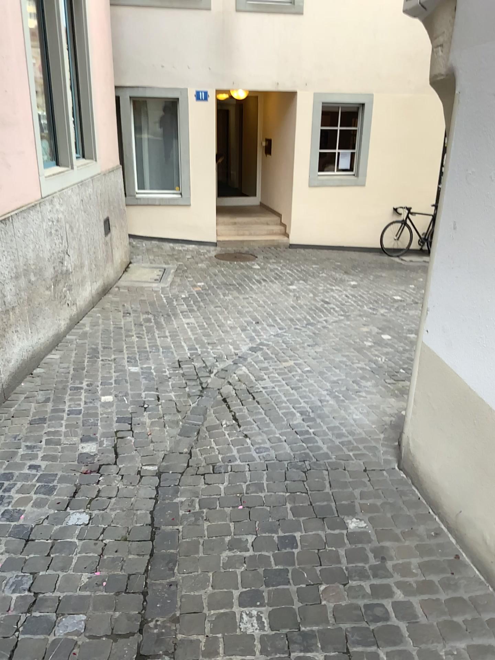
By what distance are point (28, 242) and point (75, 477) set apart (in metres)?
1.95

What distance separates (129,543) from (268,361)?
2.45 m

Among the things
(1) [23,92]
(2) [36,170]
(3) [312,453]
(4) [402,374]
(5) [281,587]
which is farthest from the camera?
(4) [402,374]

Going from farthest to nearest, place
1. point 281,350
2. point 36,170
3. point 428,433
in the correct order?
point 281,350 → point 36,170 → point 428,433

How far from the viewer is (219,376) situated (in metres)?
4.28

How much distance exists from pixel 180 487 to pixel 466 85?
226 centimetres

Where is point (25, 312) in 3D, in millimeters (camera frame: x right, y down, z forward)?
(-1584, -78, 3965)

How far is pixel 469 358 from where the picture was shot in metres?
2.27

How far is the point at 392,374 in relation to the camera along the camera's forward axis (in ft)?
14.6

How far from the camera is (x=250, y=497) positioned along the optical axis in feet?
8.85

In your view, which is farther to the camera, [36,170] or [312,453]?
[36,170]

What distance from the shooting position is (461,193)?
2.35m

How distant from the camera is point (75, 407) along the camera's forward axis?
3635 millimetres

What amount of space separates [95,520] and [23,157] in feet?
8.64

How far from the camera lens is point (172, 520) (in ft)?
8.28

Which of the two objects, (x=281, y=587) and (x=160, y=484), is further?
(x=160, y=484)

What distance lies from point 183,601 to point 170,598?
0.17 ft

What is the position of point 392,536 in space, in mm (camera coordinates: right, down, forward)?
(628, 922, 2385)

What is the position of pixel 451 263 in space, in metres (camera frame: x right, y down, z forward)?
(0.90, -0.26, 2.43)

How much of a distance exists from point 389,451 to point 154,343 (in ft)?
8.13

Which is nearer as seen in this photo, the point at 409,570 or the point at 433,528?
the point at 409,570

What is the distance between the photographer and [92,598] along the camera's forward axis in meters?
2.05

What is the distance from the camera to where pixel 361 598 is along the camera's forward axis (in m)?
2.05
